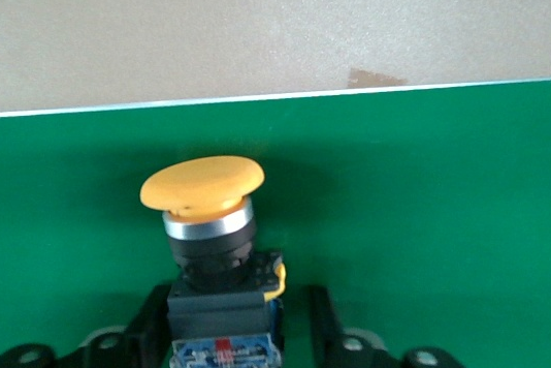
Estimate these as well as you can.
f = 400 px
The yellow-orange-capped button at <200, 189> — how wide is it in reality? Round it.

4 cm

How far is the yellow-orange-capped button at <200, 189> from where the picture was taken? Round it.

12 cm

